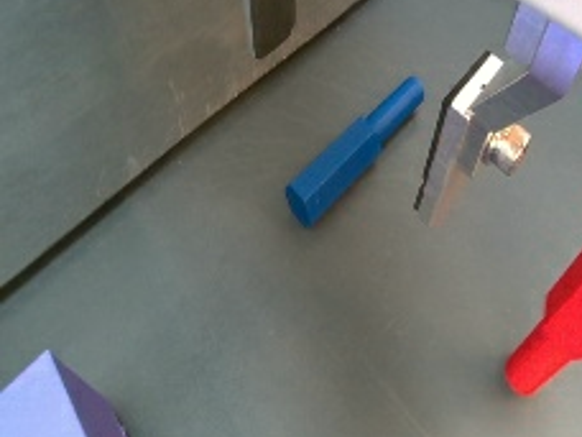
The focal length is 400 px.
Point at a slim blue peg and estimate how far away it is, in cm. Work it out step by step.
Pixel: (358, 149)
Opposite edges: (294, 211), (420, 85)
Span in the image = sqrt((420 - 294)^2 + (211 - 85)^2) = 178 px
Physical span: about 10.0 cm
Depth = focal length * physical span / span in the image = 400 * 10.0 / 178 = 22.5 cm
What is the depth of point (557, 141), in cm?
25.0
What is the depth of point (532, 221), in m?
0.224
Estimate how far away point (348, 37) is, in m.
0.295
